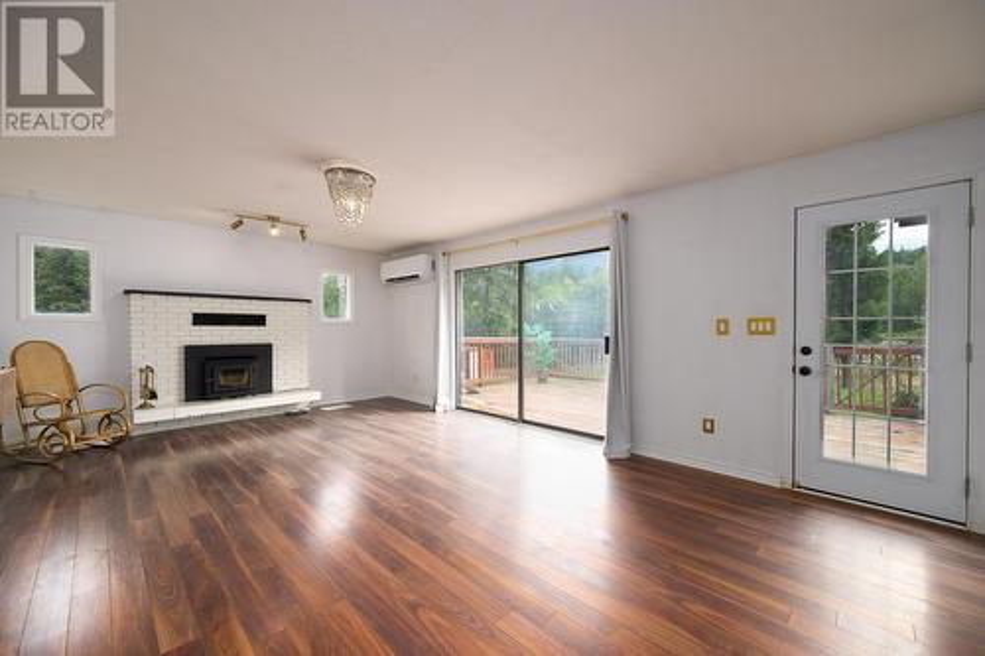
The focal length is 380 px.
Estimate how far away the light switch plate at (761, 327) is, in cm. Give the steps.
Opposite edges: (746, 326), (776, 326)
Actual size ≈ 22.8 cm
Size in the image = 776 − 746 = 30 px
Distance = focal length × actual size / size in the image = 380 × 22.8 / 30 = 288.8 cm
